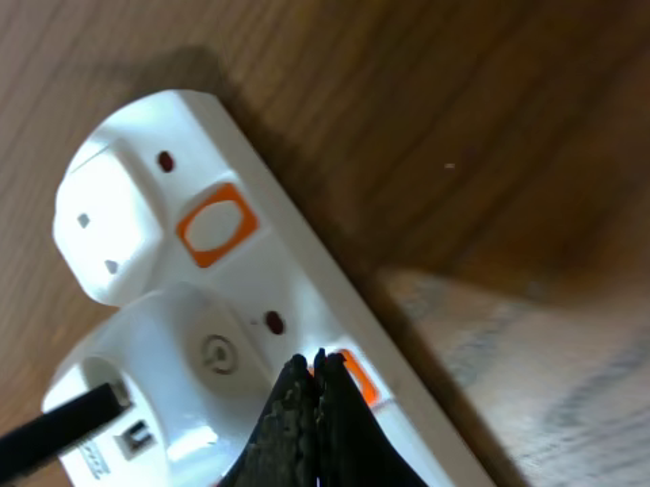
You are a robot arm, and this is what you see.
<question>Give me the range from the camera to the surface at [305, 323]. In centimeters, please.</question>
<answer>12.5cm</answer>
<question>Figure out whether the surface at [245, 219] or the surface at [37, 73] is nearer the camera.</question>
<answer>the surface at [245, 219]</answer>
<question>Give me the depth of the surface at [562, 58]. In centimeters, please.</question>
<answer>10.6cm</answer>
<question>Length of the straight line joining the surface at [550, 260] and the surface at [542, 232], in centimeters?</question>
<answer>0.8cm</answer>
<question>From the camera's point of view, which is nearer: the surface at [550, 260] or the surface at [325, 372]?</question>
<answer>the surface at [325, 372]</answer>
<question>Camera distance of the surface at [542, 232], in centimeters?</question>
<answer>11.4cm</answer>
